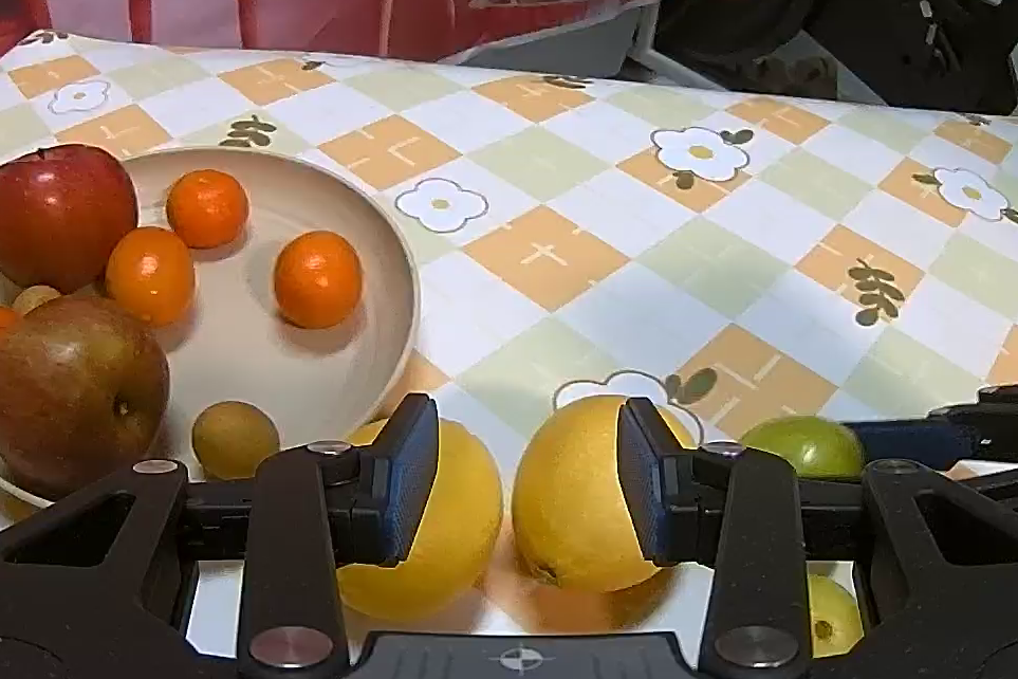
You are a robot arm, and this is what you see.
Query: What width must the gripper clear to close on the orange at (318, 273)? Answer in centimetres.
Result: Just about 3.3 cm.
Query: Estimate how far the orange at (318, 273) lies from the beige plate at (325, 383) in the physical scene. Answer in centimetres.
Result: 4.1 cm
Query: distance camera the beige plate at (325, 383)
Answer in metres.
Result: Looks like 0.281 m.
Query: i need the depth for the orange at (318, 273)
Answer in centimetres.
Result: About 28.4 cm.
